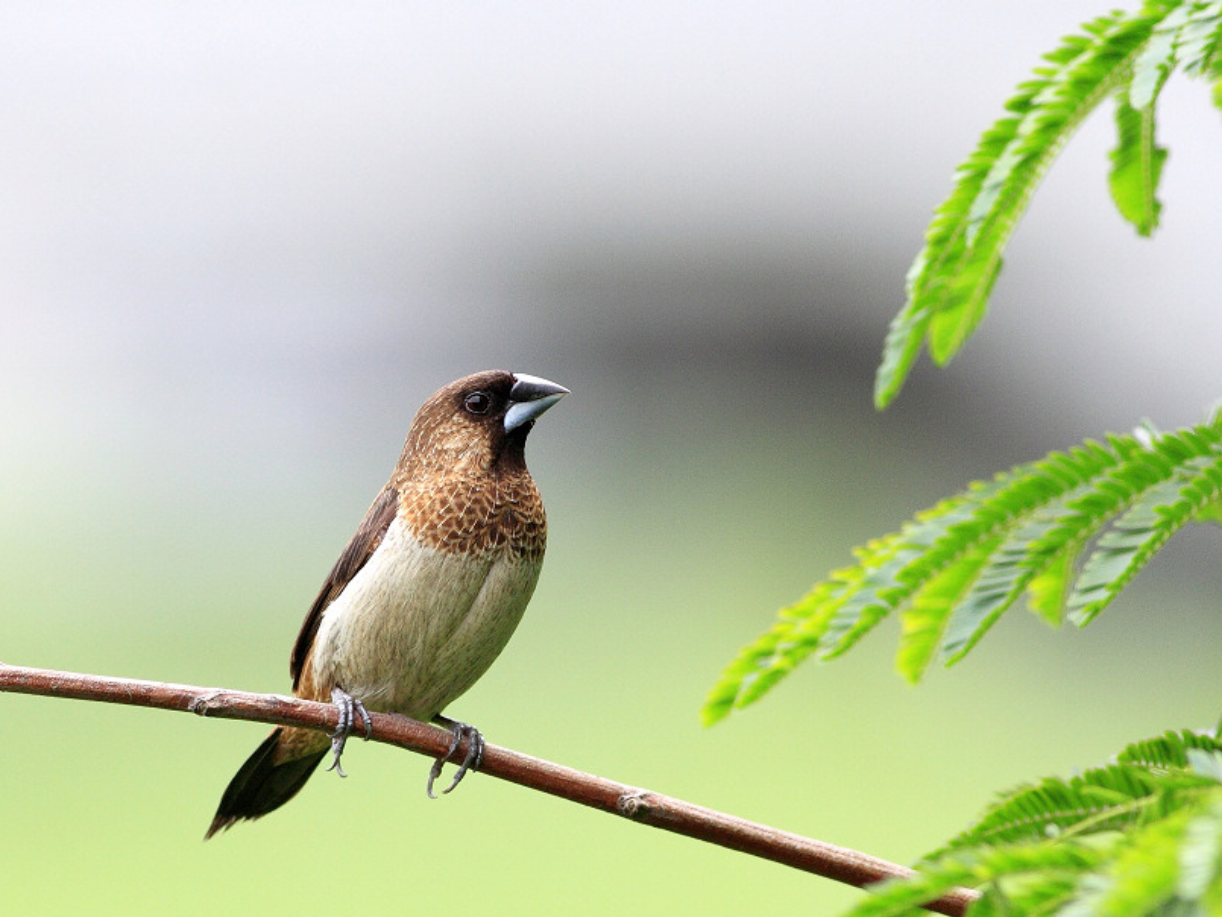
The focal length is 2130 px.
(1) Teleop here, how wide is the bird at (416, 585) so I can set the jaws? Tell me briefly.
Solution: The bird at (416, 585): about 3.6 centimeters.
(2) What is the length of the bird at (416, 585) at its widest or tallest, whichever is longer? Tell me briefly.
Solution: Estimated 11.0 centimeters.
